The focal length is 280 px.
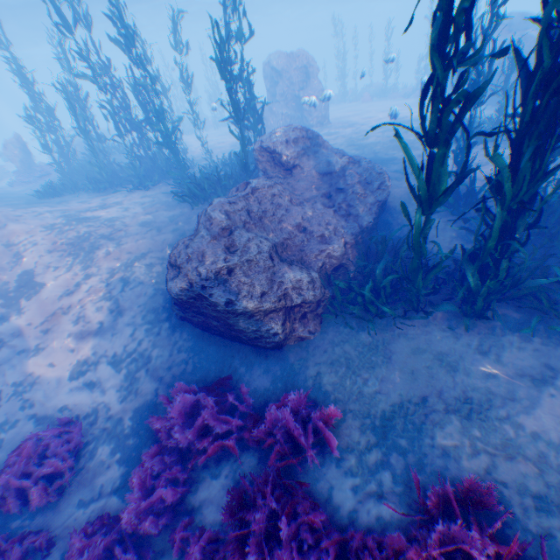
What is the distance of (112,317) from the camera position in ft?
22.4

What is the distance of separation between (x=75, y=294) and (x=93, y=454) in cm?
394

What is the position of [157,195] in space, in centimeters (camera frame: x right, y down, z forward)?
(-496, -343, 1137)

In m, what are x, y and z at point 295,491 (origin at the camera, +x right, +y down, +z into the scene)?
(0.20, 2.77, 3.67)

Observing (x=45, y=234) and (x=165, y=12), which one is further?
(x=165, y=12)

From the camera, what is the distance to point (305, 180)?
25.5 feet

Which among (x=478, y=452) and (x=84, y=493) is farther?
(x=84, y=493)

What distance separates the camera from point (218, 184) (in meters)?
10.7

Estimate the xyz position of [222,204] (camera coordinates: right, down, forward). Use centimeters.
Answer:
(-127, -168, 621)

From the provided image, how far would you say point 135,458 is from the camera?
509 cm

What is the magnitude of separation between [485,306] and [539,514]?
2.99 metres

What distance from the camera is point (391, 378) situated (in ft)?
15.6

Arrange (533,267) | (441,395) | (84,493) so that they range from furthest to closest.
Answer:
(533,267)
(84,493)
(441,395)

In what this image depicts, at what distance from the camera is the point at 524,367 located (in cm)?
436

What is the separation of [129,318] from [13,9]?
39.7 metres

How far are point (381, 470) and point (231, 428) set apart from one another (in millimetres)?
2274

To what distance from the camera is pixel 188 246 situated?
224 inches

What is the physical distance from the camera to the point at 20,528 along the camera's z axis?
4.61 meters

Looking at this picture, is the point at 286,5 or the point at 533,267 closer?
the point at 533,267

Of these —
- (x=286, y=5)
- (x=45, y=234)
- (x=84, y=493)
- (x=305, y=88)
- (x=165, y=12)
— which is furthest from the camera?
(x=286, y=5)

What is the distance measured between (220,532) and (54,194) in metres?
15.7

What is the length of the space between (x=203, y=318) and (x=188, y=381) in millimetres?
1305

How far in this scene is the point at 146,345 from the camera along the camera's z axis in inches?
254
